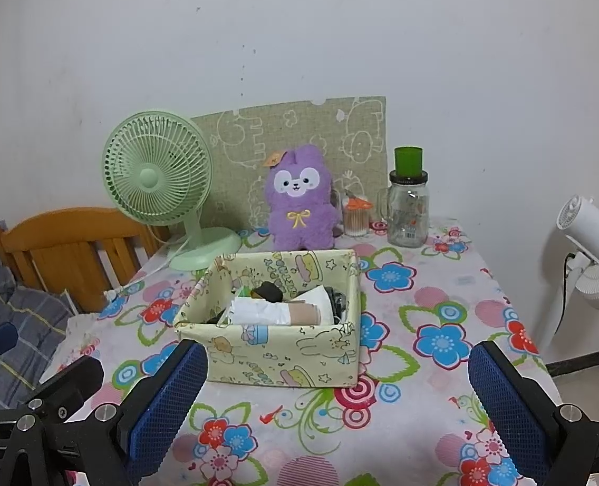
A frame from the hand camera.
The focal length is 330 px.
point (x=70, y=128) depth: 0.719 m
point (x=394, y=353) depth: 0.371 m
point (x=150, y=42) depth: 0.603 m
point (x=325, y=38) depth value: 0.570 m
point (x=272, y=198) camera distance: 0.644 m
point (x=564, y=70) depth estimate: 0.485 m
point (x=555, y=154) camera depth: 0.581 m
